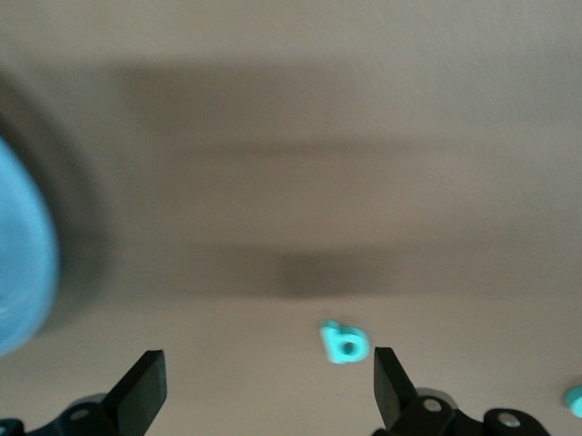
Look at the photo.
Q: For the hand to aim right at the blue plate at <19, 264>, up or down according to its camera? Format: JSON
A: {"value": "up"}
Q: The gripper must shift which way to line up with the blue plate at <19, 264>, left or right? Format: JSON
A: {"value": "left"}
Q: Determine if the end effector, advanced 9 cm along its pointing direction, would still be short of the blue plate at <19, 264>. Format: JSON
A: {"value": false}
